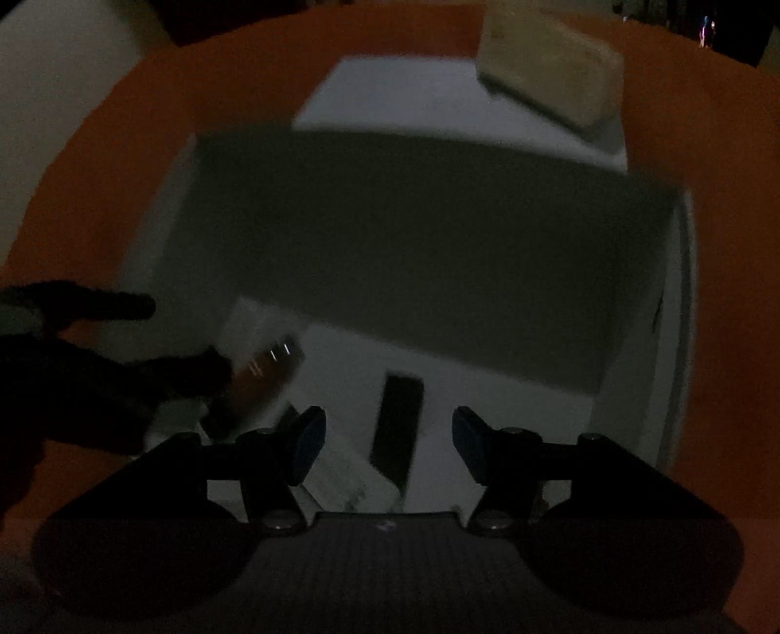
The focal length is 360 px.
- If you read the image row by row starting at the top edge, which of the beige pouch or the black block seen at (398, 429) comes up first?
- the beige pouch
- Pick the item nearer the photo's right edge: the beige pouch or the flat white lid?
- the beige pouch
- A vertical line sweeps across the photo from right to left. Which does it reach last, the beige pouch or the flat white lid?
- the flat white lid
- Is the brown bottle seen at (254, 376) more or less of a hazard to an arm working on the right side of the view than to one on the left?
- less
